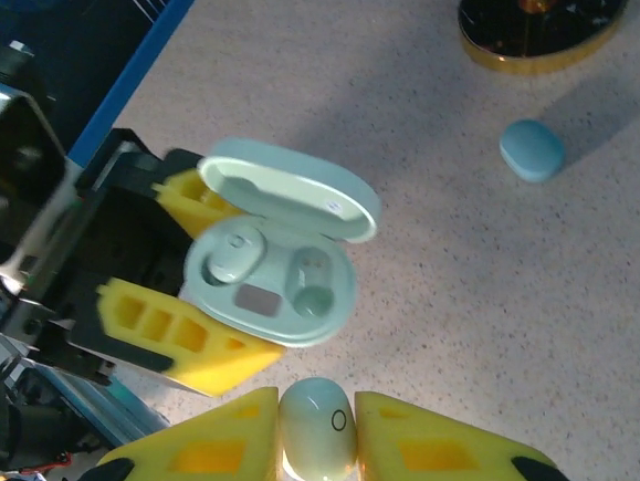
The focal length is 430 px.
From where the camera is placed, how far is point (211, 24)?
66.3 centimetres

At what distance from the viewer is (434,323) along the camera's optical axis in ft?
1.247

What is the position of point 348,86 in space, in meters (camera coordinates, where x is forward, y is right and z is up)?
(0.518, 0.034, 0.182)

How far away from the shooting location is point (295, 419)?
0.083m

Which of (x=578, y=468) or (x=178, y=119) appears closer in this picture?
(x=578, y=468)

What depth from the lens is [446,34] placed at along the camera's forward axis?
1.621ft

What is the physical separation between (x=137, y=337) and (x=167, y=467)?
0.293 feet

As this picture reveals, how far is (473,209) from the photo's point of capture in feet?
1.334

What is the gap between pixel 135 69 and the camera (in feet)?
2.297

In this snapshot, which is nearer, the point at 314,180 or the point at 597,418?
the point at 314,180

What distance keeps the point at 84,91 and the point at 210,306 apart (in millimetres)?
690

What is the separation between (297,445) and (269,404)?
0.010 m

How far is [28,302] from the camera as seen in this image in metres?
0.149

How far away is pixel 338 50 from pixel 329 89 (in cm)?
5.9

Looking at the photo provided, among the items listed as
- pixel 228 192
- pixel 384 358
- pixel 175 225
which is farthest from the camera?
pixel 384 358

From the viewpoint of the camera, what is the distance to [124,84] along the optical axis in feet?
2.285

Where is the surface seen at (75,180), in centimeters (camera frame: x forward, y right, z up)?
(17.5, -10.0, 2.4)

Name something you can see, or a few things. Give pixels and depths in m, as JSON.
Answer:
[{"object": "tiny pale mint-white plastic earbud", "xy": [317, 436], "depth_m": 0.082}, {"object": "small light blue pebble-shaped case", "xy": [533, 150], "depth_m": 0.380}]
